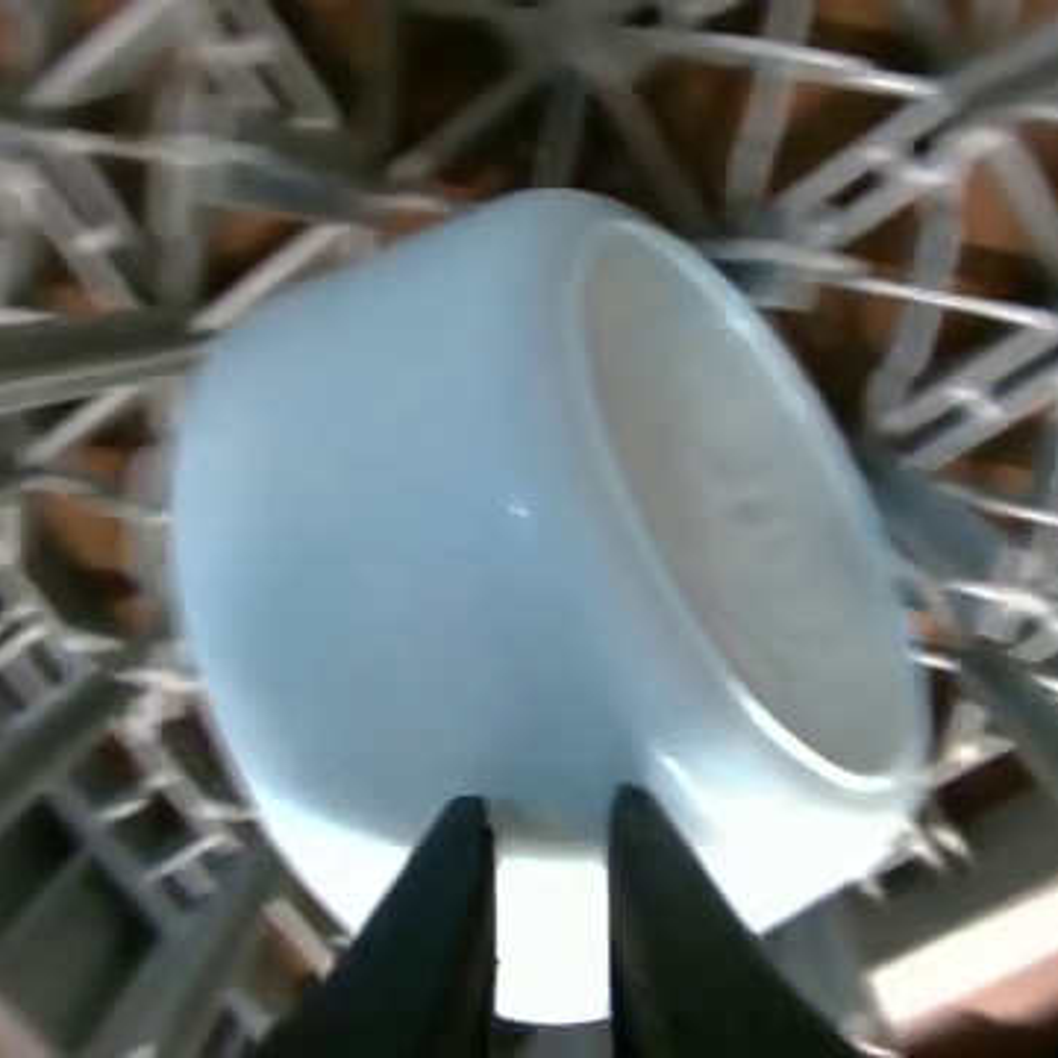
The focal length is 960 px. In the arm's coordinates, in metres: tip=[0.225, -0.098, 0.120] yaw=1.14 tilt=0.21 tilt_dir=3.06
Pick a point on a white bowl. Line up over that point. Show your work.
White bowl: at (512, 559)
Where the gripper would land: (528, 865)
Error right in the image: about -0.002 m
Error up in the image: about 0.031 m
Image right, in the arm's axes = (cos(yaw), sin(yaw)) = (cos(1.14), sin(1.14)) = (0.418, 0.909)
Image up, in the arm's axes = (-sin(yaw), cos(yaw)) = (-0.909, 0.418)
Move = error right * image right + error up * image up = -0.002 * (0.418, 0.909) + 0.031 * (-0.909, 0.418) = (-0.029, 0.011) m
New position = tip + move = (0.225, -0.098) + (-0.029, 0.011) = (0.196, -0.087) m
Distance to move = sqrt((-0.029)^2 + 0.011^2) = 0.031 m
Lined up before moving (within 0.02 m)? 0.031 >= 0.02, so no
